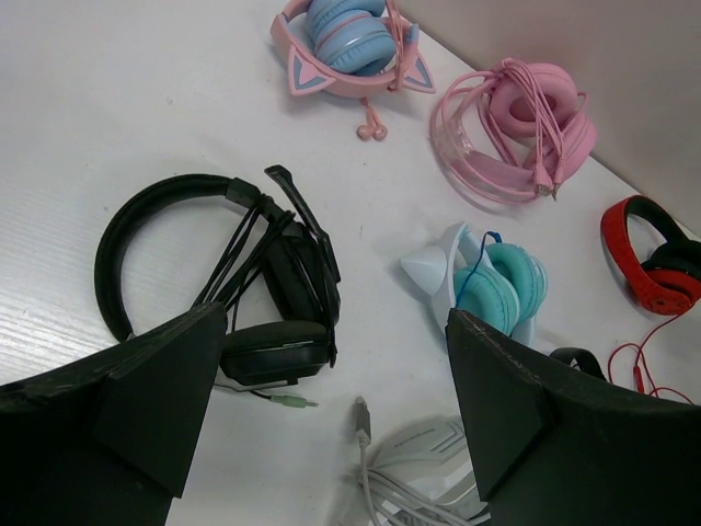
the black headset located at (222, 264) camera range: 348 mm.
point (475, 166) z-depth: 495 mm.
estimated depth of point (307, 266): 334 mm.
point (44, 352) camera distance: 296 mm.
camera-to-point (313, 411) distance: 379 mm.
